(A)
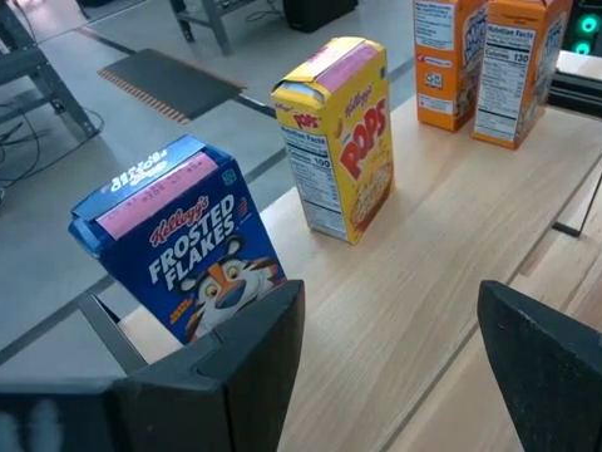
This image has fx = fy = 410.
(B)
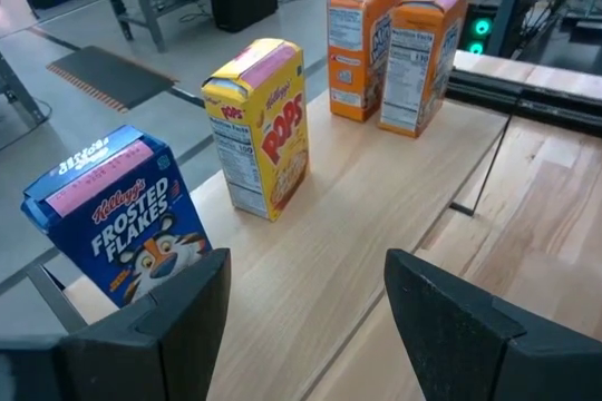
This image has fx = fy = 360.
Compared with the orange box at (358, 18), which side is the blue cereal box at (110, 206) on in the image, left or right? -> left
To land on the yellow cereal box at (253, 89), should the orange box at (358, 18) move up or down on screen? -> down
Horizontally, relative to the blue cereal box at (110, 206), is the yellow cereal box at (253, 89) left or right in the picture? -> right
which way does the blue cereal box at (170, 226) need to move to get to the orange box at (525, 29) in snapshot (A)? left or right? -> right
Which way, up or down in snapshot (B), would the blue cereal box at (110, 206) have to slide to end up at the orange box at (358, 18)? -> up
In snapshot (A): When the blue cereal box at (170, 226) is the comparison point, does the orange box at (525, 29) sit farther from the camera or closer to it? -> farther
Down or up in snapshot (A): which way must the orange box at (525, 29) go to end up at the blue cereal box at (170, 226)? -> down
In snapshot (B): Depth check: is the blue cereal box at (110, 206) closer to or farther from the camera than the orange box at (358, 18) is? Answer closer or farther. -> closer
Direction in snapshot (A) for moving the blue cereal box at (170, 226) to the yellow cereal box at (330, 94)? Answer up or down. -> up
